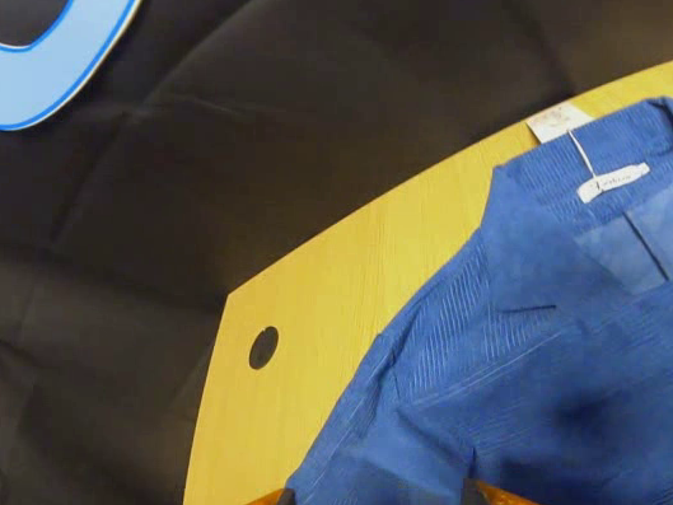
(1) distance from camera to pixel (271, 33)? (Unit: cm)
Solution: 29.9cm.
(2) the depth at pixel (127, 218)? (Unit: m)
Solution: 0.458m.
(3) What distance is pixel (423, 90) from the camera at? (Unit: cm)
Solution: 34.5cm.
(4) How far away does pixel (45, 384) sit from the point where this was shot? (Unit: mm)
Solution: 524mm.
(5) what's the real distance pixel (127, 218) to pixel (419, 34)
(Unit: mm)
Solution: 390mm.
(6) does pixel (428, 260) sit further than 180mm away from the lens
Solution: Yep.
